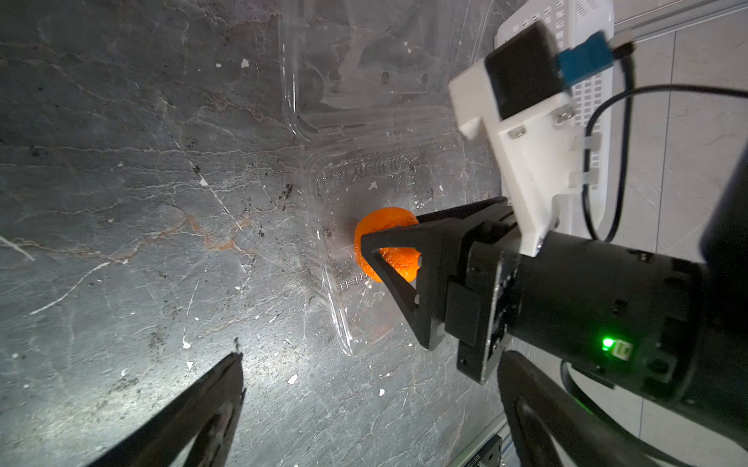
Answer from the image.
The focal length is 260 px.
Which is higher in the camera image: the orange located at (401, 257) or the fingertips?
The orange located at (401, 257) is higher in the camera image.
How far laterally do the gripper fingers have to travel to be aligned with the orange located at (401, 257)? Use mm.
Looks like 20 mm right.
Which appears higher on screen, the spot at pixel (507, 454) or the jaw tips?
In the picture, the jaw tips appear higher than the spot at pixel (507, 454).
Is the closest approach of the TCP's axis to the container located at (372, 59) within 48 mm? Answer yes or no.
no
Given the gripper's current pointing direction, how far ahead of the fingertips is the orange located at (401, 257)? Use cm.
9.1 cm more.
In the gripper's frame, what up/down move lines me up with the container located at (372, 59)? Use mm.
Shift 106 mm up.
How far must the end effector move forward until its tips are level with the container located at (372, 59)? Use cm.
21.6 cm from the fingertips.
